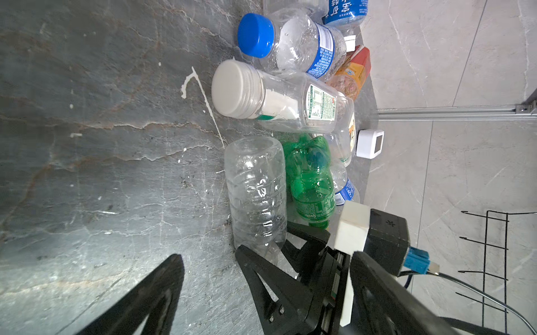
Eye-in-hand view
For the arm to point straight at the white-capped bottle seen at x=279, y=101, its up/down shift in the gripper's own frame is 2.2 inches up.
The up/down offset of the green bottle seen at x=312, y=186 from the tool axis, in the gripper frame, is 1.8 inches down.
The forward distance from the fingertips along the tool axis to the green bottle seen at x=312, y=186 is 5.3 inches.
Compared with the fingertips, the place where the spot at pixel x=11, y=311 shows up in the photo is lower.
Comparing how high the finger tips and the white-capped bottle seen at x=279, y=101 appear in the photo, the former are lower.
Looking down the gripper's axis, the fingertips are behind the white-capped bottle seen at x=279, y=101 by 4.2 inches.
